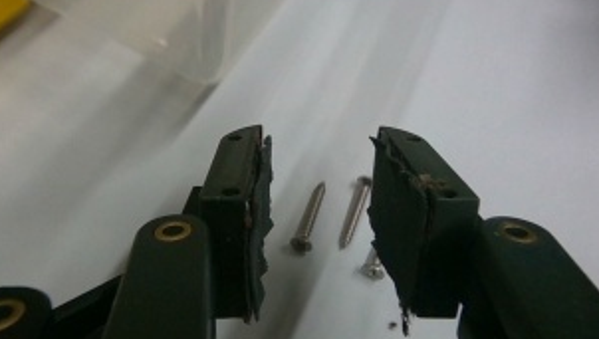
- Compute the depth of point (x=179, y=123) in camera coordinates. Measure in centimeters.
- around 14.5 cm
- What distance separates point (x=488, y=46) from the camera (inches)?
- around 7.7 in
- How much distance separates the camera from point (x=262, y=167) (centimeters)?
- around 9.4 cm
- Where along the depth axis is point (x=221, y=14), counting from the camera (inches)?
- around 6.9 in
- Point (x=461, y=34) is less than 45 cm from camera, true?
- yes
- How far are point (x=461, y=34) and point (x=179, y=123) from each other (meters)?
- around 0.133 m
